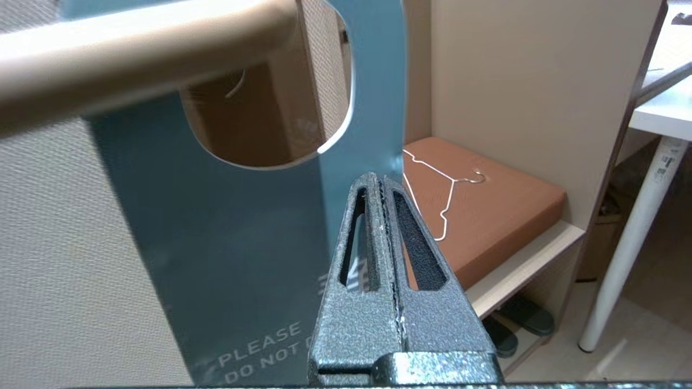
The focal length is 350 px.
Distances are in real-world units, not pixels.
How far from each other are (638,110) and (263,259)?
2.593ft

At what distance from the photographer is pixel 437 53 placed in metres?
0.98

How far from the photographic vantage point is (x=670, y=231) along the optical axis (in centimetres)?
134.5

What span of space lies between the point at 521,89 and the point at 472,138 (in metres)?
0.20

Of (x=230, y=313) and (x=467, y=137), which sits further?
(x=467, y=137)

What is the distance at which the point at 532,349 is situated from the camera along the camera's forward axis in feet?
3.26

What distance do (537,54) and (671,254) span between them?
104.3 cm

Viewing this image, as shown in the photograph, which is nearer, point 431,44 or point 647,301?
point 431,44

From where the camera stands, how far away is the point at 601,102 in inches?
27.11

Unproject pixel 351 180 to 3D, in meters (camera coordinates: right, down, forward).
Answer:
(0.002, -0.007, 0.134)

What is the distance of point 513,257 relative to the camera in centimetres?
77.9

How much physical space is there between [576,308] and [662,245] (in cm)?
49.3

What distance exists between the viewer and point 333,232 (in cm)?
14.3

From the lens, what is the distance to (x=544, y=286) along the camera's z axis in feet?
3.27

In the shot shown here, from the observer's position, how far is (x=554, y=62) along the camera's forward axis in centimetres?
73.0

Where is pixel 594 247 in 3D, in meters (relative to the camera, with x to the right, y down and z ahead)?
(0.798, 0.155, 1.124)

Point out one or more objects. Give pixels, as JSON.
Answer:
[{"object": "sign", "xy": [226, 243]}, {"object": "cream door handle", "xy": [135, 48]}]

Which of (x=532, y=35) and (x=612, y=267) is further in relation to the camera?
(x=612, y=267)
